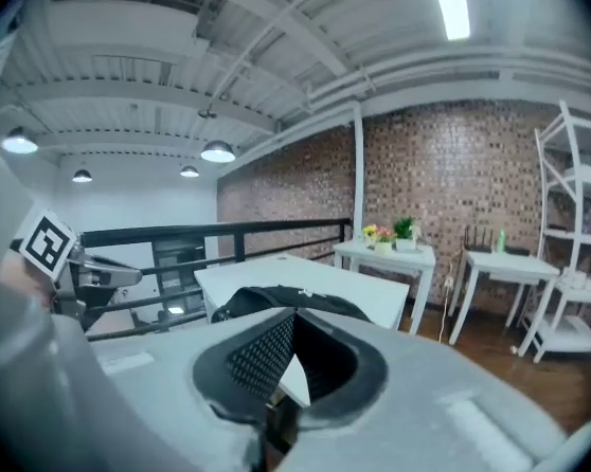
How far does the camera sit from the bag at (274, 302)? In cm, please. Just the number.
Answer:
39.4
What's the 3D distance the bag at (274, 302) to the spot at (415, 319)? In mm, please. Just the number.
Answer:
1180
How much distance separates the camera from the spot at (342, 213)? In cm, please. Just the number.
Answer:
218.2
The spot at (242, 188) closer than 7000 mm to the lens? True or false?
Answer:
true
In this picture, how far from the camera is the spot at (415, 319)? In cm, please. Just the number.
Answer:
94.9
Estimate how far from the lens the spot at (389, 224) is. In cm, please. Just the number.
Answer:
174.3
